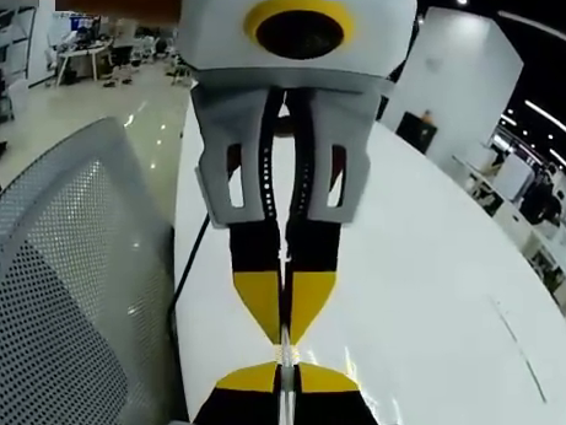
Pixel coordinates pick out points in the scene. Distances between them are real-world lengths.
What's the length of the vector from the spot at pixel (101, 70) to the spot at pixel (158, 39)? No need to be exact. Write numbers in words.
One hundred twenty-seven centimetres
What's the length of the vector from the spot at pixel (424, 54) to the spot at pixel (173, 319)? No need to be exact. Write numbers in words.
Two hundred ninety-eight centimetres
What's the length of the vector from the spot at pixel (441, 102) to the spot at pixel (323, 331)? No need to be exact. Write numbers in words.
Two hundred seventy-three centimetres
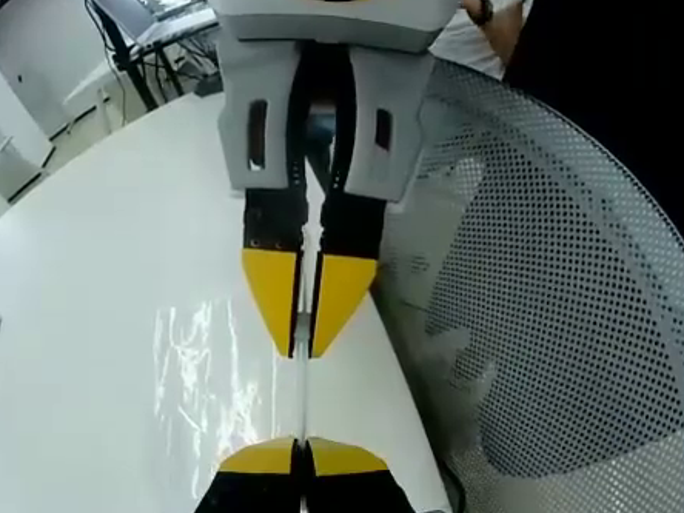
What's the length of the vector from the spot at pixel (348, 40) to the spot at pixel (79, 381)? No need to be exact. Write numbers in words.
Thirty-eight centimetres
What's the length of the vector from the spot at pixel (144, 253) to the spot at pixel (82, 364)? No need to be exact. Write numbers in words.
Fifteen centimetres
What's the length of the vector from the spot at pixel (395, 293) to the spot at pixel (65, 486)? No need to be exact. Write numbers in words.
Thirty-nine centimetres
